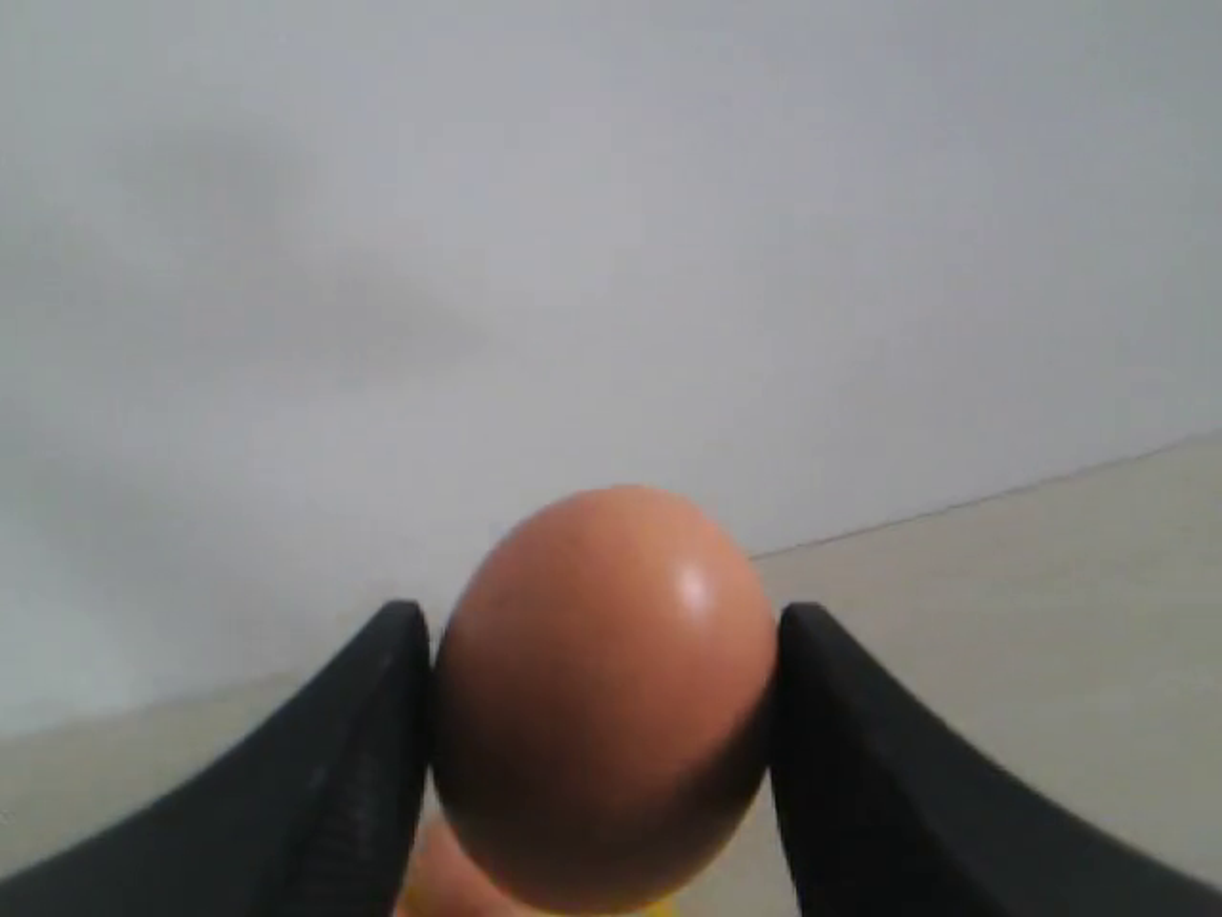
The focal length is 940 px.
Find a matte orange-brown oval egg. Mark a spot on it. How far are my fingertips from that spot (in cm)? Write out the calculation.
Where the fingertips would meet: pixel (603, 668), depth ≈ 12.0 cm
Matte orange-brown oval egg: pixel (608, 650), depth ≈ 10.1 cm
Ahead = object depth - fingertip depth = 10.1 - 12.0 = -1.9 cm
Right of the fingertips ≈ 0.1 cm
Down from the fingertips ≈ -0.7 cm
Straight-line distance = √(ahead² + right² + down²) = √((-1.9)² + 0.1² + (-0.7)²) = 2.0 cm
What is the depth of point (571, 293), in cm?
42.5
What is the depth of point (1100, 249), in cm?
41.4
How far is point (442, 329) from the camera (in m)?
0.436
